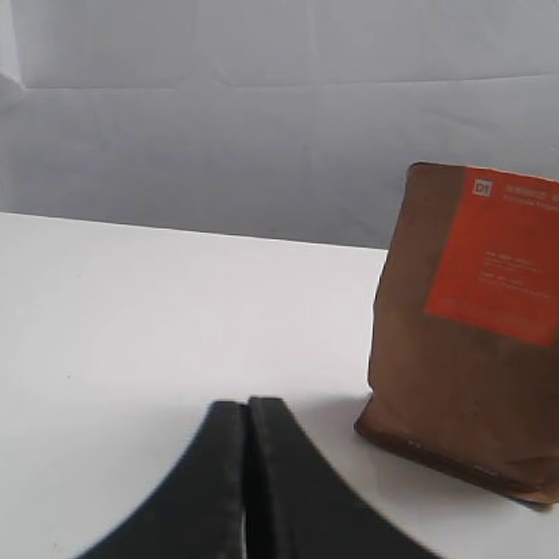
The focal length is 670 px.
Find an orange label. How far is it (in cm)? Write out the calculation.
Position in the image: (502, 327)
Opposite edges: (488, 329), (535, 178)
Size in the image = √((535 - 488)² + (329 - 178)²) = 158 px
Actual size ≈ 7.9 cm
Depth = focal length · actual size / size in the image = 670 · 7.9 / 158 = 33.5 cm
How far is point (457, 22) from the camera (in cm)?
73.5
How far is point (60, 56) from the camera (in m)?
0.811
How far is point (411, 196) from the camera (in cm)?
35.7
